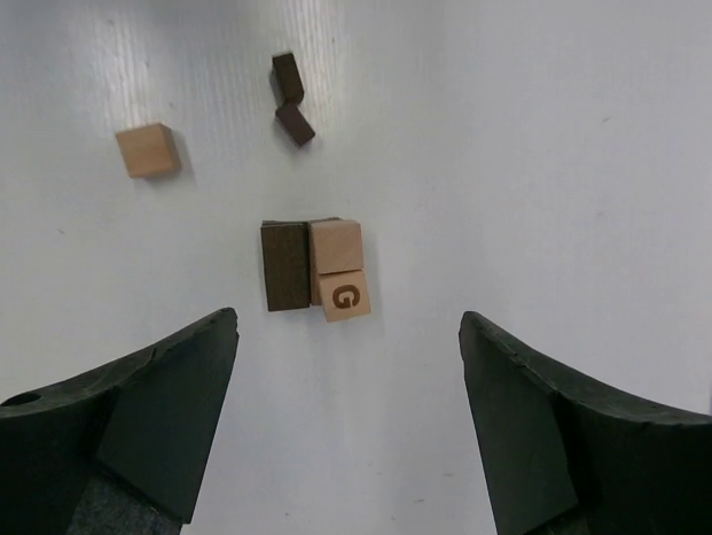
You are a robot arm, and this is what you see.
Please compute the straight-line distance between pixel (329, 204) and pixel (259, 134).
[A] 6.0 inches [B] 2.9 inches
B
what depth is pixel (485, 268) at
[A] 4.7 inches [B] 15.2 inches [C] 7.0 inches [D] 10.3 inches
B
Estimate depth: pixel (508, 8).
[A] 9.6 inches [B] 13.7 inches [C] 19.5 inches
B
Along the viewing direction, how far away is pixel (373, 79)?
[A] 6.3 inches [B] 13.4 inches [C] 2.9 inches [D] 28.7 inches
B
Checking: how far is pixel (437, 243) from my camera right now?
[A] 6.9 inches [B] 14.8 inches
B
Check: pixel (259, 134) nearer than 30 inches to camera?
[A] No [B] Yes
B
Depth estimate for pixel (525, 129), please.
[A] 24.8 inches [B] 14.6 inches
B
